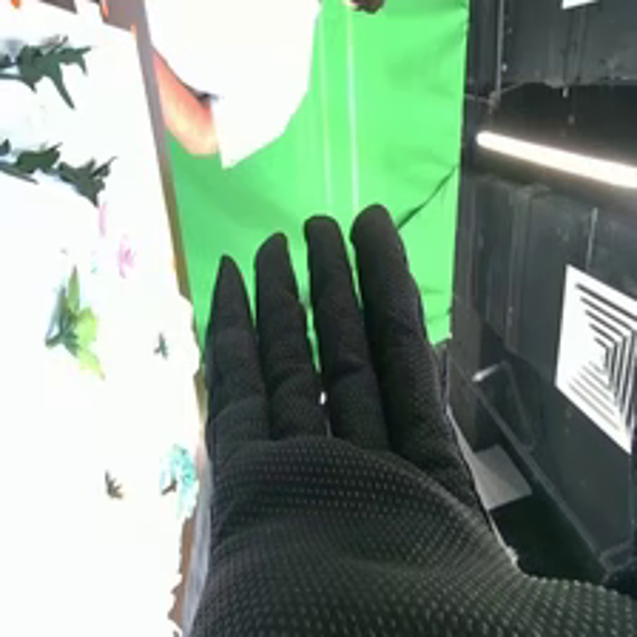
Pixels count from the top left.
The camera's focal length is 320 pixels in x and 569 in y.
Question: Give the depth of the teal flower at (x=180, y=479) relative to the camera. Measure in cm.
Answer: 32

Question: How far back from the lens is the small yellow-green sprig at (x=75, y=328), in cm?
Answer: 18

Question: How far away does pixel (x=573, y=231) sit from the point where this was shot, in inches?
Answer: 74

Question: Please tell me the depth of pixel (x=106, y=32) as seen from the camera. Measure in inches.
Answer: 11

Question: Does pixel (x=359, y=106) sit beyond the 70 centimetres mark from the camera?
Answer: yes

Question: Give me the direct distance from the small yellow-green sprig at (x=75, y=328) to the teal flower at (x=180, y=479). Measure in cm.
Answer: 16

